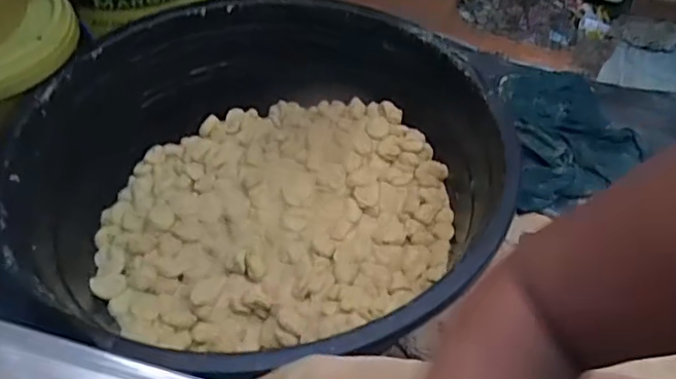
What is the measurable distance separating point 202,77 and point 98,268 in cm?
39.1

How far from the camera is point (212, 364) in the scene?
24.12 inches

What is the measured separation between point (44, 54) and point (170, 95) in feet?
0.79

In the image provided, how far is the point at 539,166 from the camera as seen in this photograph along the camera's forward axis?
1.08 meters

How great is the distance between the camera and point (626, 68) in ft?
4.17

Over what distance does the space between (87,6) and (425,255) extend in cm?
69.7

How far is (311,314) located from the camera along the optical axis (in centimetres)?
83.4

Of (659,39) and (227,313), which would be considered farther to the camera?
(659,39)

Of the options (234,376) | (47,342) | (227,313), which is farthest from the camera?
(227,313)

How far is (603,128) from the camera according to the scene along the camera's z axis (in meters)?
1.13

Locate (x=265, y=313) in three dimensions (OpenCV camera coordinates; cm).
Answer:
(-10.2, 18.2, 87.1)

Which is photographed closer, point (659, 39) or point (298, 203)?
point (298, 203)

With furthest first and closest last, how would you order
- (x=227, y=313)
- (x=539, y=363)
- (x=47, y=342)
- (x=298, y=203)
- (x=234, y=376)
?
(x=298, y=203) → (x=227, y=313) → (x=234, y=376) → (x=47, y=342) → (x=539, y=363)

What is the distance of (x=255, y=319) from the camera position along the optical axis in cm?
86.6

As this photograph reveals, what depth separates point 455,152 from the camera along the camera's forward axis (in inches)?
40.62

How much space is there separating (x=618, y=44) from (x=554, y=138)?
0.40 metres

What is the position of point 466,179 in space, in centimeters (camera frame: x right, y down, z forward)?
(22.4, -1.8, 99.5)

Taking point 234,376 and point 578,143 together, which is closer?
point 234,376

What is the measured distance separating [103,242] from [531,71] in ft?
3.11

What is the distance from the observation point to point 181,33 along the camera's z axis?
1.04 metres

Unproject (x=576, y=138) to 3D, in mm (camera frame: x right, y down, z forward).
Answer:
(472, -102, 1119)

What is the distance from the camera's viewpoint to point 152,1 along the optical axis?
1066 mm

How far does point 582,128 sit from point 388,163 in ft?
1.39
